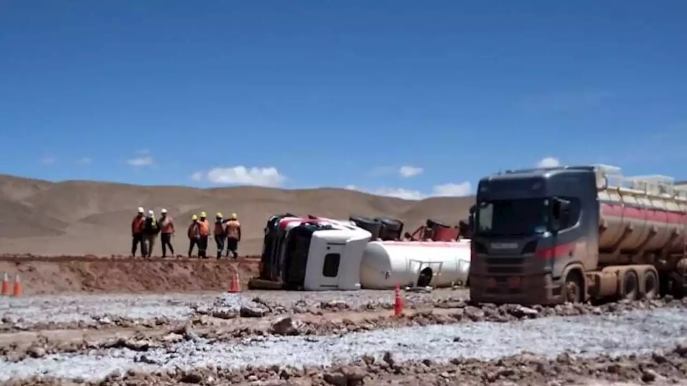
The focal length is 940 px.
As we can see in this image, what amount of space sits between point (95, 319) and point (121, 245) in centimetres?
4316

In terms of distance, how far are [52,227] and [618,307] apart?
65.9 metres

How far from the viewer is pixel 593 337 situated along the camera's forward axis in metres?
15.9

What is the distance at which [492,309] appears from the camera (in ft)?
64.2

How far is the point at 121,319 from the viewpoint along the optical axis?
60.0 ft

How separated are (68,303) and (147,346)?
32.8ft

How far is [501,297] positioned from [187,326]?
7466 millimetres

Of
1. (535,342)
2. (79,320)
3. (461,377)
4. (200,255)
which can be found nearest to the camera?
(461,377)

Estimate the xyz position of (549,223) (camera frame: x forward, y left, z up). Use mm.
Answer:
(20125, -4440, -664)

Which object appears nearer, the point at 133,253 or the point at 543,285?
the point at 543,285

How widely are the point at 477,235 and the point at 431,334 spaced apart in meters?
5.36

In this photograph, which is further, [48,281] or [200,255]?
[200,255]

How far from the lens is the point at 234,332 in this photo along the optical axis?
618 inches

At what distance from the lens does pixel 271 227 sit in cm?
2986

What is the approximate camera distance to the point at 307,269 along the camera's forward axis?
27.4m

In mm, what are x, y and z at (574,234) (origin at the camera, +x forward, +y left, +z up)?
(20656, -5091, -919)

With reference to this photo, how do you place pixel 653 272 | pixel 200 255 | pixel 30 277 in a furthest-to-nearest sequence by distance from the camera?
1. pixel 200 255
2. pixel 30 277
3. pixel 653 272

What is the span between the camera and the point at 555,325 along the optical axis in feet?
57.8

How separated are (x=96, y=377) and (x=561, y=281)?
1172 centimetres

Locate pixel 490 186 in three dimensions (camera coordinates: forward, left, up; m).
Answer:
(20.94, -3.29, 0.15)

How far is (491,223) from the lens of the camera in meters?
20.8

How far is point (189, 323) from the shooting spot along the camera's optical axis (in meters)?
17.4

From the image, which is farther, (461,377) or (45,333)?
(45,333)
